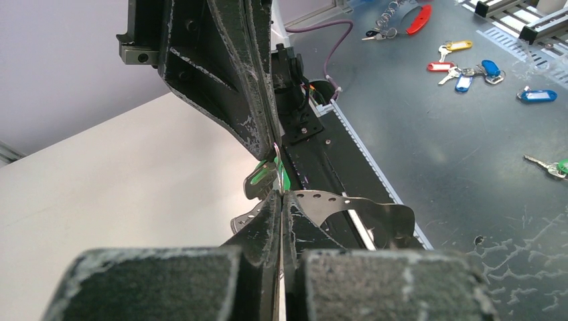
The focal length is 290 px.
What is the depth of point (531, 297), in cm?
33.3
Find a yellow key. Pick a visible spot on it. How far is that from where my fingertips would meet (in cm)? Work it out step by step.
Where the fingertips would meet: at (282, 196), depth ≈ 14.9 cm
Yellow key: at (454, 46), depth ≈ 58.4 cm
Forward = object depth − fingertip depth = 58.4 − 14.9 = 43.5 cm
Right of the fingertips ≈ 34.7 cm
Down from the fingertips ≈ -25.4 cm
Total distance = √(forward² + right² + down²) = √(43.5² + 34.7² + (-25.4)²) = 61.2 cm
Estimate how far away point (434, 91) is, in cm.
53.9
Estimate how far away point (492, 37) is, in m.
0.577
